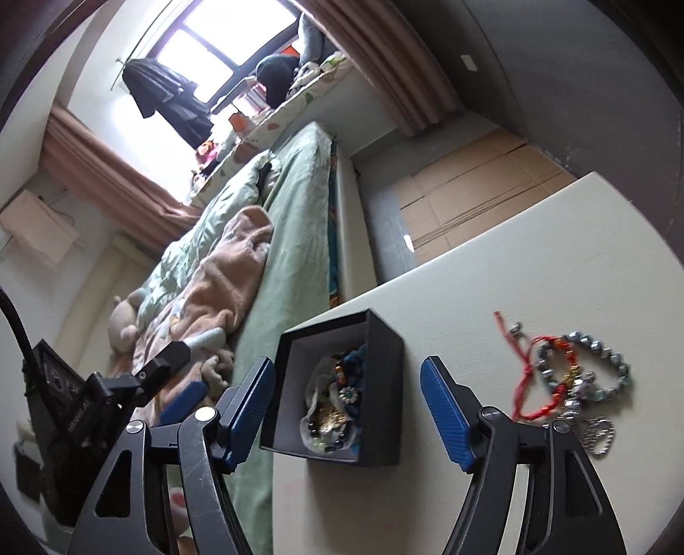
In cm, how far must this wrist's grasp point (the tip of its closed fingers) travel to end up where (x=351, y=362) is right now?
7.5

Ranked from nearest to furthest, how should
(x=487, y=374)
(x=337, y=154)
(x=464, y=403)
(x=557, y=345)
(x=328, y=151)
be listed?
1. (x=464, y=403)
2. (x=557, y=345)
3. (x=487, y=374)
4. (x=328, y=151)
5. (x=337, y=154)

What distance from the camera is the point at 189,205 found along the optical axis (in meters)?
1.690

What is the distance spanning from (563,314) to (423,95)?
1464 millimetres

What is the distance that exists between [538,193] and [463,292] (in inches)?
30.41

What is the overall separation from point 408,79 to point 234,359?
4.798 ft

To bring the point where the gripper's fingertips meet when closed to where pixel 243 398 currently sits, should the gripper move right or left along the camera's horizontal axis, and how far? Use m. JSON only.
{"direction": "left", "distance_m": 0.036}

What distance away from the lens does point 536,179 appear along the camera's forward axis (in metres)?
0.683

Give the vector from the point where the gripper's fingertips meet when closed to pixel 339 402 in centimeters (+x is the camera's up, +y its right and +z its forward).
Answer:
(-5.4, -0.7, 7.8)

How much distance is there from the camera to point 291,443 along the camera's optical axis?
0.685 feet

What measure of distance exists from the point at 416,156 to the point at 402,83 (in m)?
0.440

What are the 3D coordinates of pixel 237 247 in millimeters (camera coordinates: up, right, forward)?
(99, -230, 520)

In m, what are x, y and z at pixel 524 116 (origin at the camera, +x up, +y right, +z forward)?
(0.683, 0.685, 0.660)

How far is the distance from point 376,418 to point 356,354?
0.057 metres

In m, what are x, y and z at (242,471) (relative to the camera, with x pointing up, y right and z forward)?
(-0.225, -0.131, 0.258)

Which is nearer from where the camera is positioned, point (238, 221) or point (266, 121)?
point (238, 221)

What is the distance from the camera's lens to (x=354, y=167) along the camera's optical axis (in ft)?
5.025

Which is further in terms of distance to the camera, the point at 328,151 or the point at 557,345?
the point at 328,151

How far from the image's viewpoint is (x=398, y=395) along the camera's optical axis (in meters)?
0.196

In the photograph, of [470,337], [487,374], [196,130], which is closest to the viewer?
[487,374]

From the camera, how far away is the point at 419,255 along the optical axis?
88.2cm

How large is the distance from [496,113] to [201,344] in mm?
1435

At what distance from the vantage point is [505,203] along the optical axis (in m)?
0.739

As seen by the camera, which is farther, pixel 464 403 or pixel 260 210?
pixel 260 210

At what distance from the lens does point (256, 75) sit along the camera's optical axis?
128.1cm

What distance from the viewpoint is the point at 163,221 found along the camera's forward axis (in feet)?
5.325

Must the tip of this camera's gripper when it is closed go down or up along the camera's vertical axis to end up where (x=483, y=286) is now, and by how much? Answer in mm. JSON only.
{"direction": "up", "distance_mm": 43}
